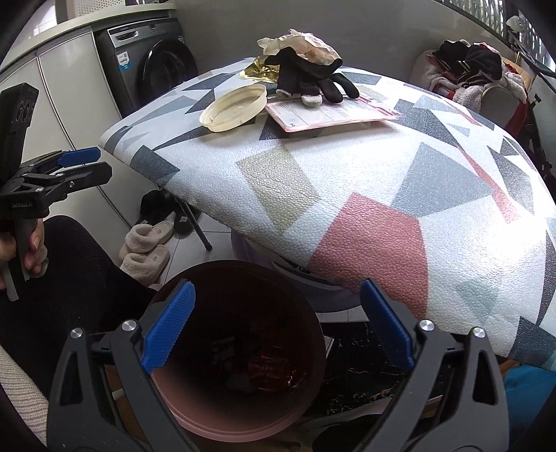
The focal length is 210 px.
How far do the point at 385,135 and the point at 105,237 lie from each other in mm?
876

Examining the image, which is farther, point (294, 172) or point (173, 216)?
point (173, 216)

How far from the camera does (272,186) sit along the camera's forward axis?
164 millimetres

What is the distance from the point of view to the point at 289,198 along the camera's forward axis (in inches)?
6.08

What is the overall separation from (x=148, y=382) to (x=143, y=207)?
922mm

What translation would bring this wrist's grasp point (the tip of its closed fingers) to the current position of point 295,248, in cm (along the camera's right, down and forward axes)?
(1.0, -2.0, 0.9)

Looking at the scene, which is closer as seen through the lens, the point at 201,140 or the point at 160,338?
the point at 160,338

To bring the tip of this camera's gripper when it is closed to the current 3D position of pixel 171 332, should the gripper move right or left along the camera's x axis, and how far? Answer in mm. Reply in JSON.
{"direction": "left", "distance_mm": 50}

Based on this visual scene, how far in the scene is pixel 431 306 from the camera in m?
0.10

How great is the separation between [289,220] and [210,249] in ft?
2.04

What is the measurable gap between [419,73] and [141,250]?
156.3 centimetres

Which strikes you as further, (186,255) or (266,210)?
(186,255)

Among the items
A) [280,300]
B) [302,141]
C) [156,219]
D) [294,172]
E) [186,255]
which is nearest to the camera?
[294,172]

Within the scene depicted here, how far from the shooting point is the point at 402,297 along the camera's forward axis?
10.7cm

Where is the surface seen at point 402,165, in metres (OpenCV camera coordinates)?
(0.116, -0.054, 0.171)

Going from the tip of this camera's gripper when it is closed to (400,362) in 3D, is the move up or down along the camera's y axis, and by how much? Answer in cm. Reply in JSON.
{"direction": "down", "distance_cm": 1.7}

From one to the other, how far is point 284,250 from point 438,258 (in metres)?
0.11

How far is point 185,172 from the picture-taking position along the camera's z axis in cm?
19.1

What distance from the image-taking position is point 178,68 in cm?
82.0

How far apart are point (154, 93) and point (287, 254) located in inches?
38.78

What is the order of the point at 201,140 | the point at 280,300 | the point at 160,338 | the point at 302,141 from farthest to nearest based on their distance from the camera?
the point at 280,300
the point at 201,140
the point at 302,141
the point at 160,338

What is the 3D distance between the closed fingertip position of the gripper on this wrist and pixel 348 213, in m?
0.07

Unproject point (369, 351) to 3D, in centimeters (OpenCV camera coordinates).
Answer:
(24.2, 33.9, 45.4)

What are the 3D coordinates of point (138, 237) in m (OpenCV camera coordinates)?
(-0.509, 0.052, 0.662)

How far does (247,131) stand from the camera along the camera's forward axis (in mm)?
225

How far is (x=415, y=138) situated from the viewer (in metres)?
0.20

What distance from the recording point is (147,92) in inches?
25.62
